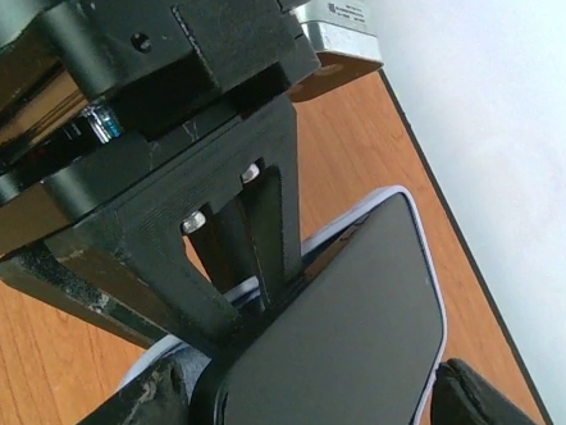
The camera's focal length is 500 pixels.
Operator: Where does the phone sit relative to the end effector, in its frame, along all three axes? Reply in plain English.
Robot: Move the gripper 0.1 cm left, 2.6 cm down and 1.3 cm forward.
